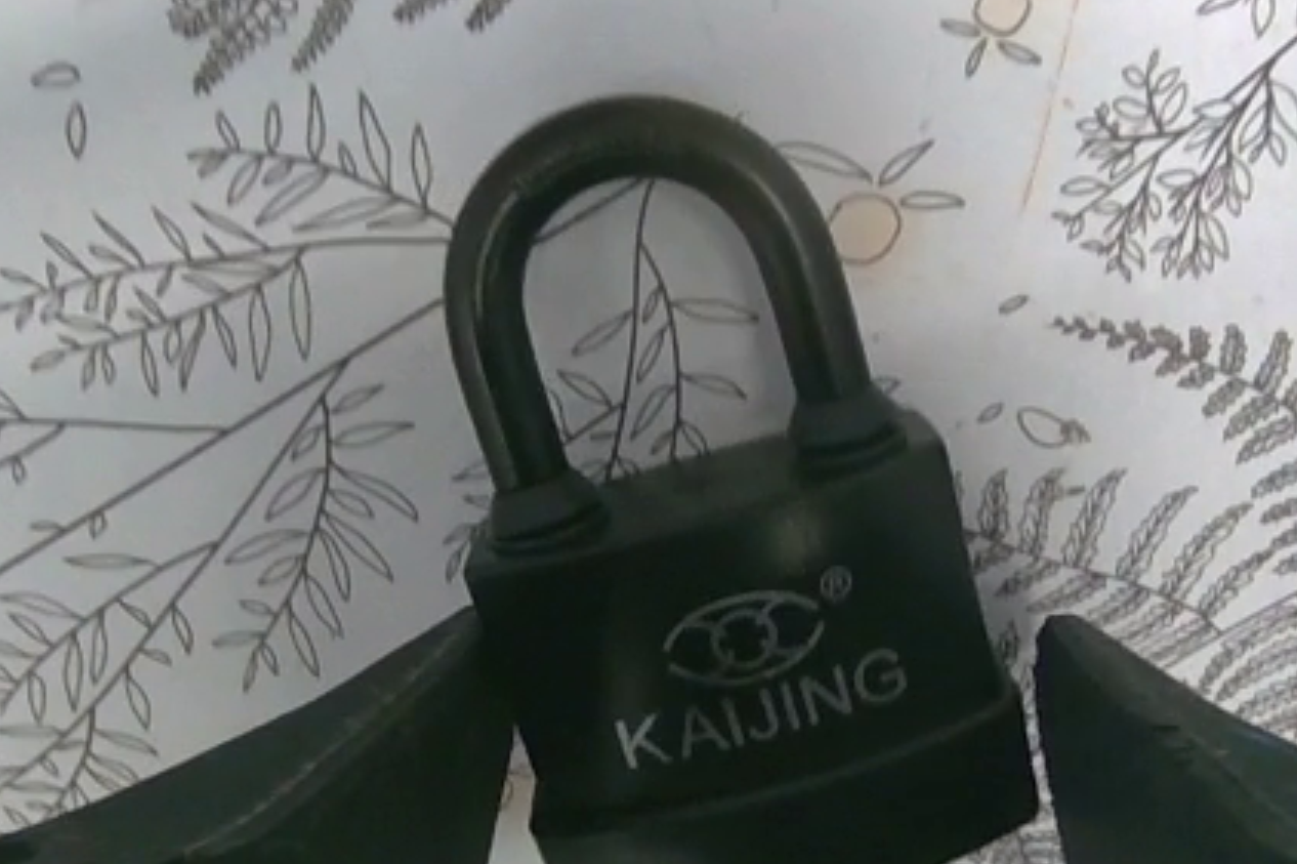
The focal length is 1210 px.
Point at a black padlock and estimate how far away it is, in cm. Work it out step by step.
Position in the image: (769, 717)
Edge pixels: (469, 568), (941, 442)
Apparent span = √((941 - 469)² + (568 - 442)²) = 489 px
Real span ≈ 5.1 cm
Distance = focal length × real span / apparent span = 1210 × 5.1 / 489 = 12.6 cm
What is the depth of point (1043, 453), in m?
0.15
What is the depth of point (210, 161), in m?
0.13
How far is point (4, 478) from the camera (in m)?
0.14
